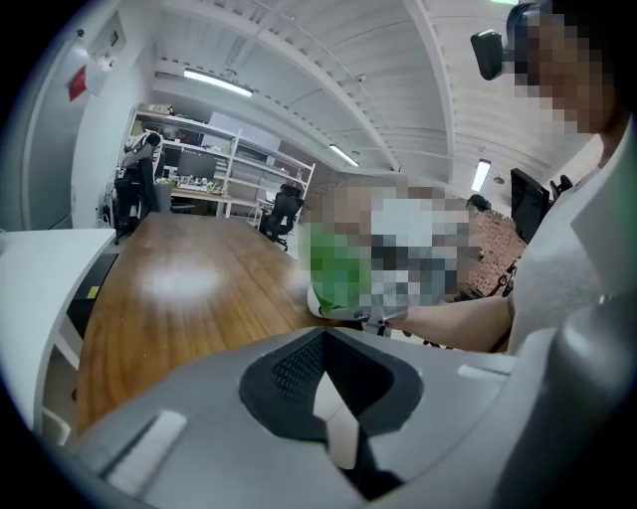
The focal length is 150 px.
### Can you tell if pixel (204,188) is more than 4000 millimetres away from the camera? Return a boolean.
False

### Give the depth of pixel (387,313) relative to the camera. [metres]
It's about 0.243 metres away.

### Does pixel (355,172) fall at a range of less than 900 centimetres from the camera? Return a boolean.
True

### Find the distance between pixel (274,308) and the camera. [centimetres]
I'd estimate 30.6 centimetres.

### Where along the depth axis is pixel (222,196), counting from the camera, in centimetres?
The camera is 176.5 centimetres from pixel (222,196).

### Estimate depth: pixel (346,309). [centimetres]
27.1 centimetres.

